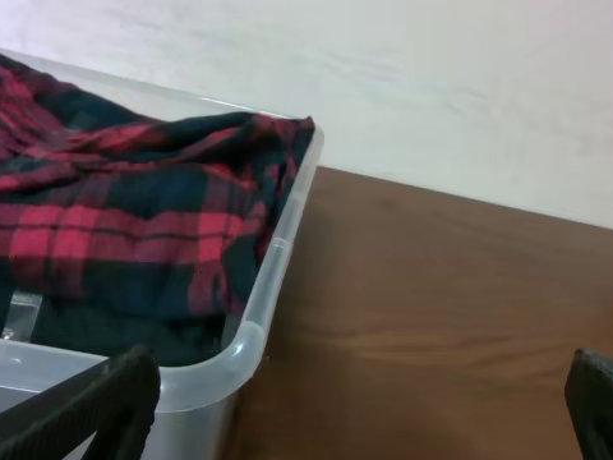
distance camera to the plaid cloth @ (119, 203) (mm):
208
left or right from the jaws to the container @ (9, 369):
left
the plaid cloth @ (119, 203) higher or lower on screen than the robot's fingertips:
higher
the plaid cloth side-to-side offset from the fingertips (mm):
123 left
